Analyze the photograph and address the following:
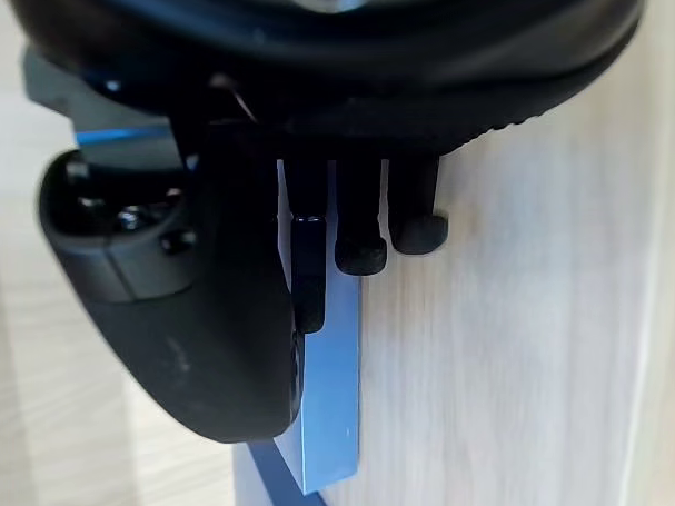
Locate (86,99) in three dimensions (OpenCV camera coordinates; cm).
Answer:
(-3.3, -2.0, 4.5)

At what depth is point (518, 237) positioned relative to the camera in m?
0.10

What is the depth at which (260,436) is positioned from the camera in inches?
3.00

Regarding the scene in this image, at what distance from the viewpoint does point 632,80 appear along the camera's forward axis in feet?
0.24

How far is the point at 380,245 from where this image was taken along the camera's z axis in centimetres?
12.6

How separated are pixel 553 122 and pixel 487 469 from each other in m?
0.11

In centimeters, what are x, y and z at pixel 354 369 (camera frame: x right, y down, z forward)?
(0.9, 6.1, 17.2)

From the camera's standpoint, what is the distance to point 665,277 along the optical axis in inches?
2.81

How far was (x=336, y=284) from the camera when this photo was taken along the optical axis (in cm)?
15.7

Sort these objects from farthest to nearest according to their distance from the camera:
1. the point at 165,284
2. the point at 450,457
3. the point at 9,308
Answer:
1. the point at 9,308
2. the point at 450,457
3. the point at 165,284

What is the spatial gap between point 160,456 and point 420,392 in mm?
358

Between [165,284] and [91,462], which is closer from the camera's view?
[165,284]

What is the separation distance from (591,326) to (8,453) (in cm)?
47.2

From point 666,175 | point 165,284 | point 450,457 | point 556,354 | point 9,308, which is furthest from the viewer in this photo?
point 9,308

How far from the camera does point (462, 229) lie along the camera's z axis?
0.368 feet

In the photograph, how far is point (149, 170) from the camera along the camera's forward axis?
0.155 ft

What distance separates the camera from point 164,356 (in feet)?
0.18

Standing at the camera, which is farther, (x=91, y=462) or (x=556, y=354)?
(x=91, y=462)

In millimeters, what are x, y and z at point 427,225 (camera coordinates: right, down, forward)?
(30, -9, 113)

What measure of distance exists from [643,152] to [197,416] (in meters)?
0.11

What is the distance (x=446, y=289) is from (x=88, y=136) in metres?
0.11

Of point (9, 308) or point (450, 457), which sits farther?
point (9, 308)

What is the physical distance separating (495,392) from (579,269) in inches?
1.94
